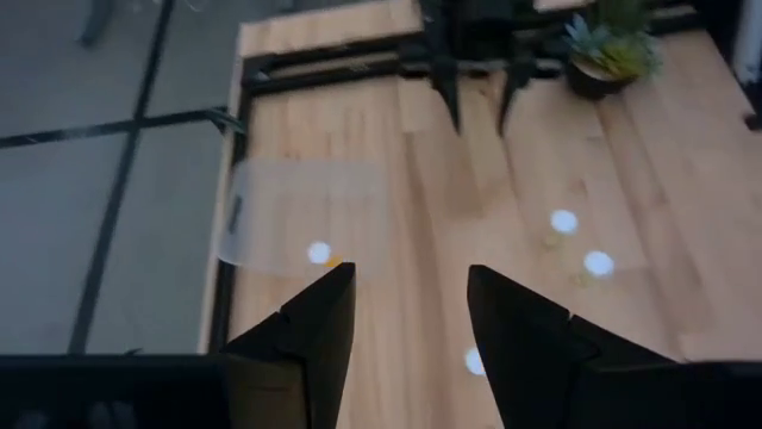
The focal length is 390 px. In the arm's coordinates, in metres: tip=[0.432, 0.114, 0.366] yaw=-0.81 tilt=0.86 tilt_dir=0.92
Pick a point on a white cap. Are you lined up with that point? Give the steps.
White cap: at (564, 224)
Spot straight below the gripper: (455, 392)
Offset right in the image: about 0.139 m
Offset up in the image: about 0.165 m
Image right, in the arm's axes = (cos(yaw), sin(yaw)) = (cos(-0.81), sin(-0.81)) = (0.689, -0.724)
Image up, in the arm's axes = (-sin(yaw), cos(yaw)) = (0.724, 0.689)
Move = offset right * image right + offset up * image up = 0.139 * (0.689, -0.724) + 0.165 * (0.724, 0.689) = (0.215, 0.013) m
Target = tip + move = (0.432, 0.114) + (0.215, 0.013) = (0.647, 0.127) m
Length of the move = sqrt(0.215^2 + 0.013^2) = 0.215 m
Lined up (within 0.02 m)? 0.215 >= 0.02, so no
